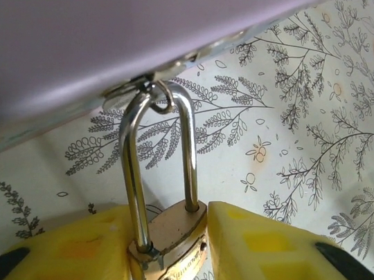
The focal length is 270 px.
the depth at the small brass padlock at column 175, row 235 (centimetres)? Leave out the unit.
=> 8.1
